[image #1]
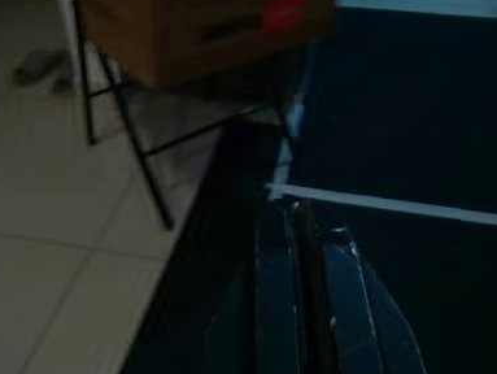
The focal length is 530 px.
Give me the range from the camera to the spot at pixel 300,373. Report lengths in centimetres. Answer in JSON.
{"estimate_cm": 7}
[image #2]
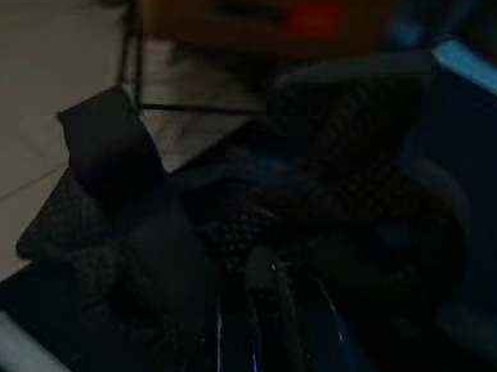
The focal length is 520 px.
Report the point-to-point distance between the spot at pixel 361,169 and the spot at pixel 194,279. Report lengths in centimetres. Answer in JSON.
{"estimate_cm": 4}
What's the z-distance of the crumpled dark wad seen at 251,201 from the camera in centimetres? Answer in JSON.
{"estimate_cm": 11}
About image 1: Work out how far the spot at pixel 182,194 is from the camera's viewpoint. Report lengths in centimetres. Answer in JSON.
{"estimate_cm": 127}
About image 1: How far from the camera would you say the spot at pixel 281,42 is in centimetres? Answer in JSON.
{"estimate_cm": 101}
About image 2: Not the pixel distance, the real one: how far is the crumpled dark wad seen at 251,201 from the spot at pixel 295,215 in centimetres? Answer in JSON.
{"estimate_cm": 1}
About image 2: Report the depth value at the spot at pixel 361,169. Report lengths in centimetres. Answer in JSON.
{"estimate_cm": 11}
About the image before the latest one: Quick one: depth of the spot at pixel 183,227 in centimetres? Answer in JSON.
{"estimate_cm": 118}
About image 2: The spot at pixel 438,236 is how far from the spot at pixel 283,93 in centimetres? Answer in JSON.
{"estimate_cm": 4}
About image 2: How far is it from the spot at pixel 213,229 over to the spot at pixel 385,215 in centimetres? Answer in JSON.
{"estimate_cm": 4}
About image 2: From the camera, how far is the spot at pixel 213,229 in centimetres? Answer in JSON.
{"estimate_cm": 12}
